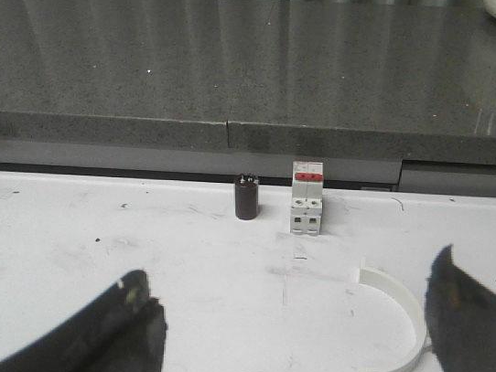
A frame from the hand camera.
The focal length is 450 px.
[request] Is the breaker leftwards compared to the claw?
[reply] nope
[request] What is the forward (approach-axis) distance from the jaw tips to the breaker? A rough figure will do.
[reply] 0.37 m
